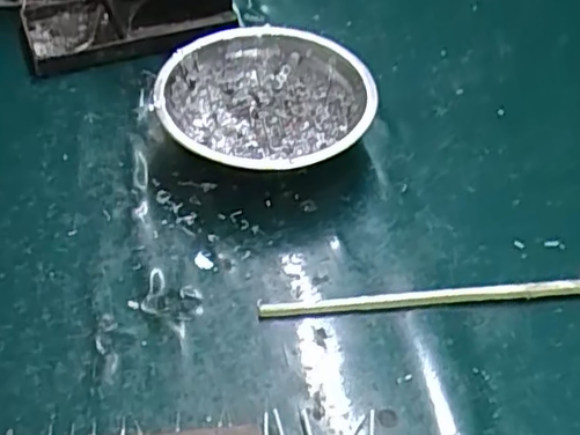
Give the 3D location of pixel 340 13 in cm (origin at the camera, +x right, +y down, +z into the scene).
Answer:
(3.8, -15.4, 51.3)

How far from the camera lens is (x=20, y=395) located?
0.313 metres

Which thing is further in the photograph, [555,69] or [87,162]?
[555,69]

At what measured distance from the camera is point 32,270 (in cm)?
35.9

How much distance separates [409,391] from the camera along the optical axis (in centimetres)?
31.8

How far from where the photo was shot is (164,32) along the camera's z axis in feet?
1.593

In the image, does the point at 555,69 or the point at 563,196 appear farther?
the point at 555,69

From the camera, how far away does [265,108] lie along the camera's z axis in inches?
17.16

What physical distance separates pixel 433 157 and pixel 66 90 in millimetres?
251

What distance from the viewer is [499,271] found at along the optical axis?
1.200ft

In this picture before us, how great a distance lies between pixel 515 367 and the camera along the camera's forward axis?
0.328m

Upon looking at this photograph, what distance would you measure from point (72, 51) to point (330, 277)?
268 millimetres

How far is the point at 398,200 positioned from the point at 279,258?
0.080 m

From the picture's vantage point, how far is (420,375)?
32.2 cm

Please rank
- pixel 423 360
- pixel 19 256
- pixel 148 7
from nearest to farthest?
1. pixel 423 360
2. pixel 19 256
3. pixel 148 7

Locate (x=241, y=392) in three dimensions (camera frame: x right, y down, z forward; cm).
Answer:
(-2.2, 8.0, 31.6)

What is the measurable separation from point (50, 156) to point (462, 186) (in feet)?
0.828

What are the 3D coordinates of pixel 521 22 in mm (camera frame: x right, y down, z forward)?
(173, -146, 518)

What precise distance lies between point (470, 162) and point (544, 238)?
0.067 meters

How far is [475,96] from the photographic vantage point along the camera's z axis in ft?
1.505

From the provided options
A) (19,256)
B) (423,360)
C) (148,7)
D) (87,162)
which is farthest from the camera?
(148,7)

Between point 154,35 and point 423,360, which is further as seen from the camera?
point 154,35

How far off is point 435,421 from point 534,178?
0.171 meters
